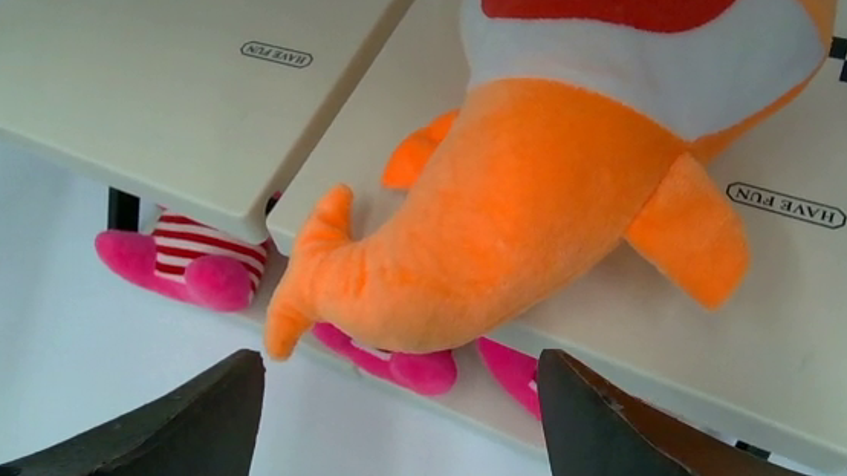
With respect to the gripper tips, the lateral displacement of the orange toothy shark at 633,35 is 2.5 inches to the right.
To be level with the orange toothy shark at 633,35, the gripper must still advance 3.0 inches.
